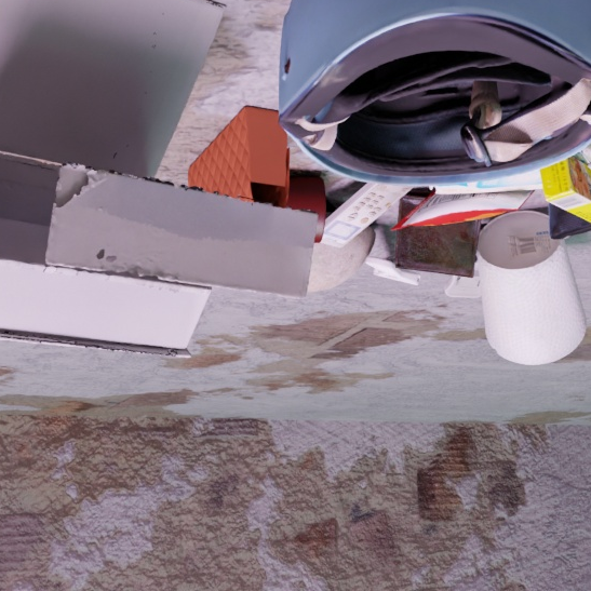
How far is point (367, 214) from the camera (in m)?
1.117
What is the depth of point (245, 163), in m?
0.959
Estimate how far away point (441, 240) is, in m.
1.166
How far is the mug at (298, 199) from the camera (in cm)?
110.8
